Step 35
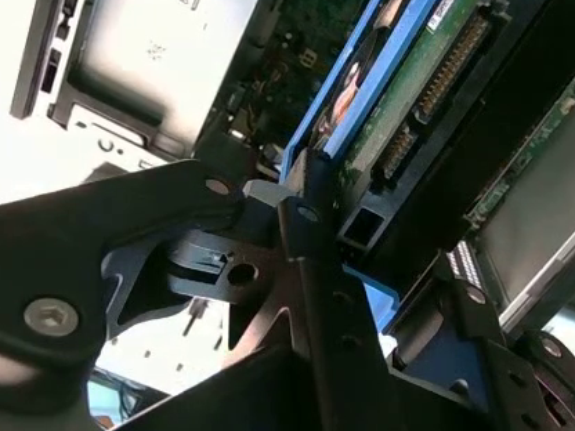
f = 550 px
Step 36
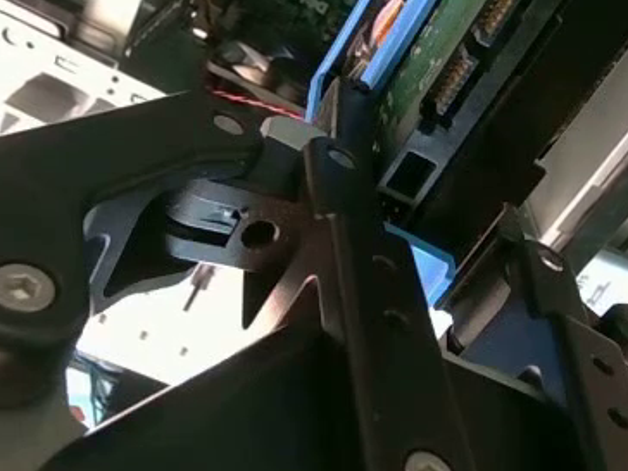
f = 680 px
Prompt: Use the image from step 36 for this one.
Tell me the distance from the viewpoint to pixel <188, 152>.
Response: 10.3 cm

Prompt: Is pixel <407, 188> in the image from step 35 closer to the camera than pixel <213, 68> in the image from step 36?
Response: yes

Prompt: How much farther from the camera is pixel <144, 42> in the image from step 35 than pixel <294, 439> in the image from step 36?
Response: 23.9 cm

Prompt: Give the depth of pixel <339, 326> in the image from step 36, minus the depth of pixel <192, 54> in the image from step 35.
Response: -22.9 cm

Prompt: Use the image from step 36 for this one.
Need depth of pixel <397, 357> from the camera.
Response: 7.9 cm

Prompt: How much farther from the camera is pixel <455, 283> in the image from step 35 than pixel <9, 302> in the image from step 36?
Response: 5.3 cm

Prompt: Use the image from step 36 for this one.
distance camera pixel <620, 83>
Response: 38.4 cm

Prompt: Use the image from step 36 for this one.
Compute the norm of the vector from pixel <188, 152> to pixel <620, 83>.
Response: 35.2 cm

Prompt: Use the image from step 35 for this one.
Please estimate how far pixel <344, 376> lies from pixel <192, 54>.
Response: 26.8 cm

